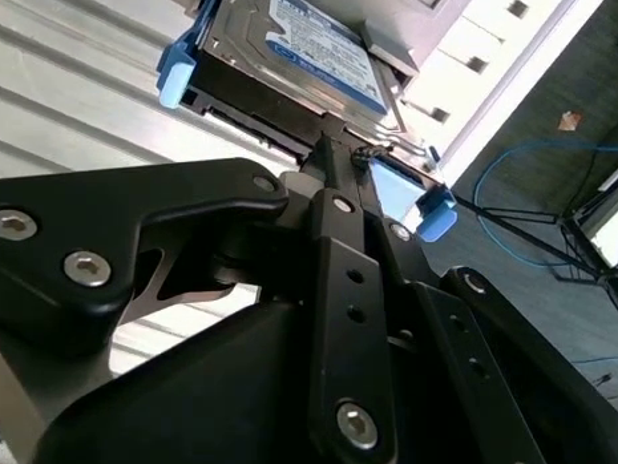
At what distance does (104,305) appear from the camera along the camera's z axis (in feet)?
0.229

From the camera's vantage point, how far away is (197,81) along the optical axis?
0.559 ft

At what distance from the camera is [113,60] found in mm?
317

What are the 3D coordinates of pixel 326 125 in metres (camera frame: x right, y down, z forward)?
(0.006, -0.037, 0.182)

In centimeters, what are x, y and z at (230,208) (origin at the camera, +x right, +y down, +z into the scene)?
(-1.5, -0.5, 10.2)

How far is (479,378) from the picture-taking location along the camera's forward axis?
0.083 meters

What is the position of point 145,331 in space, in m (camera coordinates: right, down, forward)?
(-0.143, 0.087, 0.461)

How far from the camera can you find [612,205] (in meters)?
1.249

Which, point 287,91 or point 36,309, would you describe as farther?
point 287,91

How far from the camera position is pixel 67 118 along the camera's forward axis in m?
0.339

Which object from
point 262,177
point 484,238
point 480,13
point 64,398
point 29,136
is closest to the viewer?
point 64,398

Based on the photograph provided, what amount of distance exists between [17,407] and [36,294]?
1.4cm

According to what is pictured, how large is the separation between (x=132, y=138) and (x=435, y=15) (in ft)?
0.687

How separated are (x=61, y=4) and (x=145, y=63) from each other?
0.185 ft

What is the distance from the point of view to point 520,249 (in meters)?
1.514

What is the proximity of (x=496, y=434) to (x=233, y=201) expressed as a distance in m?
0.060

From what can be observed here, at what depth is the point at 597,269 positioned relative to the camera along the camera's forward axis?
1.151 meters

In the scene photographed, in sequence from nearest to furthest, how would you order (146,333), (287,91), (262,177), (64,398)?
1. (64,398)
2. (262,177)
3. (287,91)
4. (146,333)

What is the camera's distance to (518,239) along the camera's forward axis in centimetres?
149.3

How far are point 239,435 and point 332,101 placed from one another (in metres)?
0.145

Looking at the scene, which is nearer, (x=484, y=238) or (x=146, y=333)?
(x=146, y=333)

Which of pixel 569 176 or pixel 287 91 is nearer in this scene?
pixel 287 91

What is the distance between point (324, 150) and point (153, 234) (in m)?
0.072
